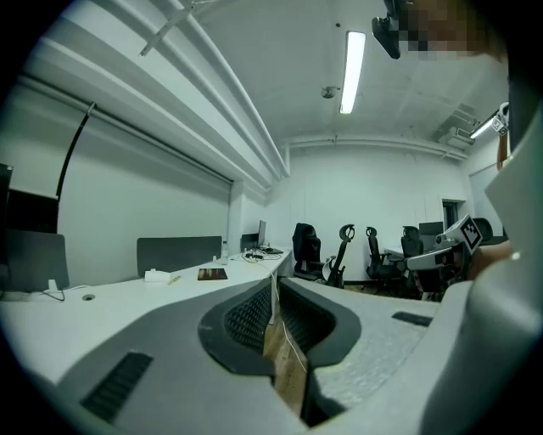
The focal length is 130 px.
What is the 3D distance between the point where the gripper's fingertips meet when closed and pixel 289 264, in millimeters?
2483

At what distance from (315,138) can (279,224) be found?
6.147ft

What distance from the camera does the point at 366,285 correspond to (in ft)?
6.389

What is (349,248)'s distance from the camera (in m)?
2.190

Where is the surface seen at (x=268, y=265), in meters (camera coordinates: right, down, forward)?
(-0.034, 0.470, 1.198)

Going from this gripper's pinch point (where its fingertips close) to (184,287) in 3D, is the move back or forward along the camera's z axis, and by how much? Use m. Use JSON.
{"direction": "forward", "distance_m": 0.475}

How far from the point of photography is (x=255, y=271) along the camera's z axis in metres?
1.012

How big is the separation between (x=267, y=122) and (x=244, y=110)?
5.747ft

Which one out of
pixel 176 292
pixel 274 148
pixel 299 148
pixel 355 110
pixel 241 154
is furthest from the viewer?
pixel 299 148

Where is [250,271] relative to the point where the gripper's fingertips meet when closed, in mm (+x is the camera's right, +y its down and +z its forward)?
(-182, 392, 885)

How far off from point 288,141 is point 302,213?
1509mm

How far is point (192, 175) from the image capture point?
1.188 m

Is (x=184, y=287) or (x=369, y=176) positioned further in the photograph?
(x=369, y=176)

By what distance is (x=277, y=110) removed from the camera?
192.8cm

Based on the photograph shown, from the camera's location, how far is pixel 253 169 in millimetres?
1922

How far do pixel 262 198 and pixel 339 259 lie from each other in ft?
6.143

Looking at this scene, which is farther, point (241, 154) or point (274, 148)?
point (241, 154)

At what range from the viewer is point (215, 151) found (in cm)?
123.1

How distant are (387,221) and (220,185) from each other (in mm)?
3012

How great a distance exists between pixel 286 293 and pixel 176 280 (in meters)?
0.882

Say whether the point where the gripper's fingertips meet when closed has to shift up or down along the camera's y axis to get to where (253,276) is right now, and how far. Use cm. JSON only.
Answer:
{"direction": "down", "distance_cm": 38.8}

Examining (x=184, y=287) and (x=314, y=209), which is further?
(x=314, y=209)

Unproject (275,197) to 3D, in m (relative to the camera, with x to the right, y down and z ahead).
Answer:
(0.070, -0.421, 2.746)

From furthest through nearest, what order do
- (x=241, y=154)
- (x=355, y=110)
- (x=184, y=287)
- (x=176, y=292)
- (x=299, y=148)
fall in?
(x=299, y=148) > (x=355, y=110) > (x=241, y=154) > (x=184, y=287) > (x=176, y=292)

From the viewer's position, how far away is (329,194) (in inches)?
95.55

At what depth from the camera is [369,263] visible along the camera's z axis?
79.47 inches

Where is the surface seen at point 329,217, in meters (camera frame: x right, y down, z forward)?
(1.124, 0.018, 2.384)
